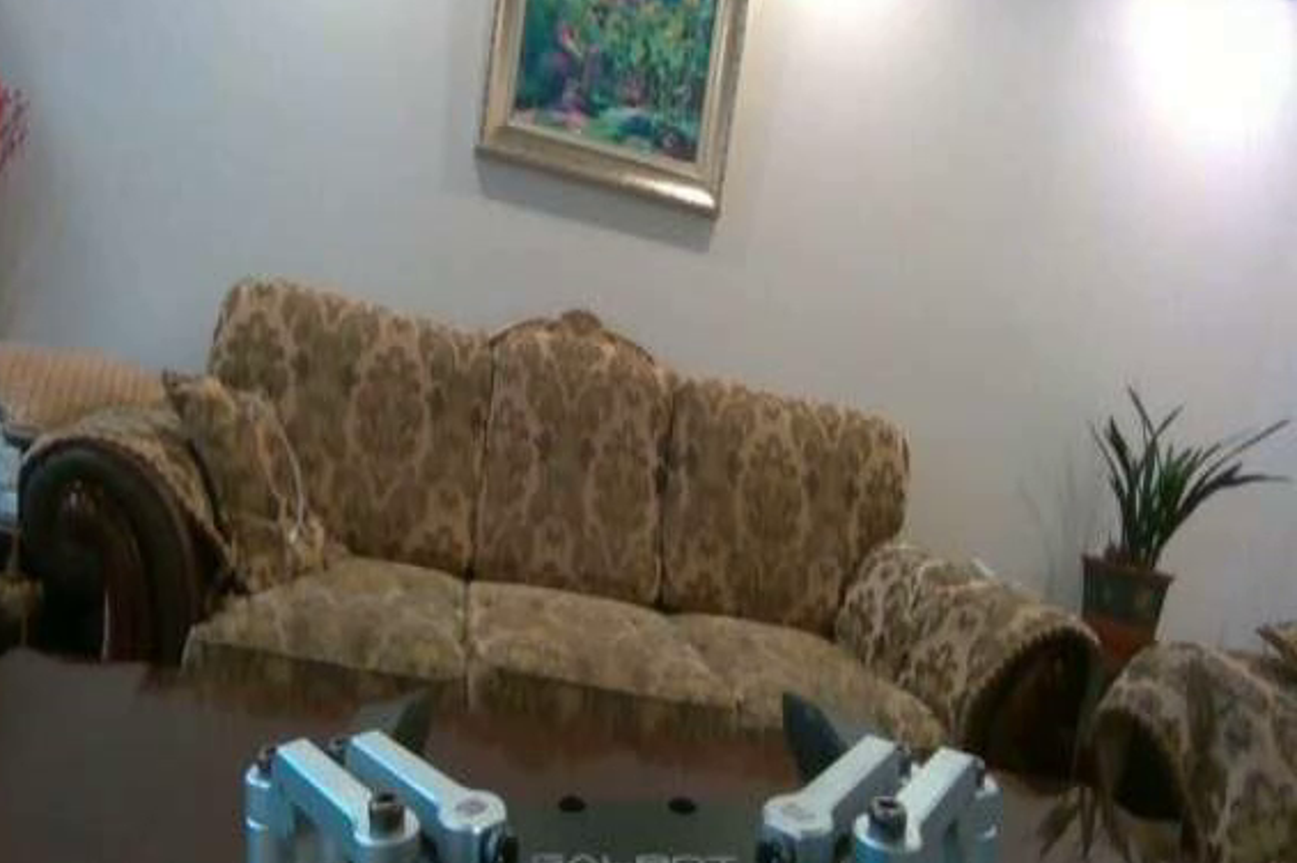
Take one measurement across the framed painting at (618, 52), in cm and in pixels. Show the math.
Real size ≈ 76.9 cm
Edges: (493, 35), (738, 69)
Size in pixels = √((738 − 493)² + (69 − 35)²) = 247 px
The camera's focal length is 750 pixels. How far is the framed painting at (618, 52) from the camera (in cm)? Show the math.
Distance = focal length × real size ÷ size in pixels = 750 × 76.9 ÷ 247 = 233.5 cm
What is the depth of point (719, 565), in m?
2.06
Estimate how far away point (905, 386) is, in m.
2.52
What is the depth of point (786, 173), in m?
2.41
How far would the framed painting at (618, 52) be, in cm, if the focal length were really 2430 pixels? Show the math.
Distance = focal length × real size ÷ size in pixels = 2430 × 76.9 ÷ 247 = 756.5 cm
